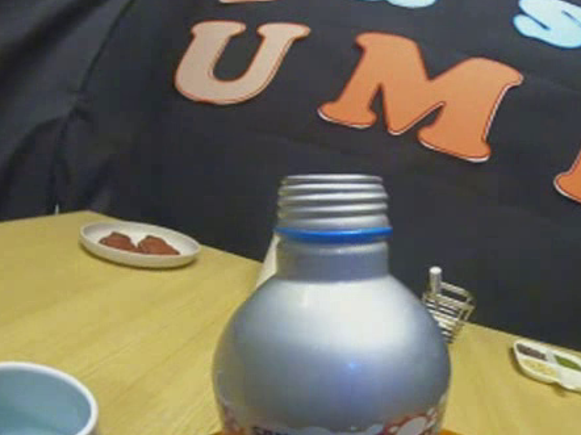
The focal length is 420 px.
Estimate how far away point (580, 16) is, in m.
0.657
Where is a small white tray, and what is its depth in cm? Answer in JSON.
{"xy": [554, 366], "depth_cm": 66.1}
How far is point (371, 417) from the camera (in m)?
0.094
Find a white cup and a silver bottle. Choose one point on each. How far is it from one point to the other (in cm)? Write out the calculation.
White cup: pixel (19, 430), depth ≈ 17.0 cm
Silver bottle: pixel (331, 362), depth ≈ 9.4 cm
Offset in the image plane ≈ 18.2 cm
Depth offset = 17.0 − 9.4 = 7.6 cm
Distance = √(offset in the image plane² + depth offset²) = √(18.2² + 7.6²) = 19.7 cm
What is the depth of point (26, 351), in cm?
32.2
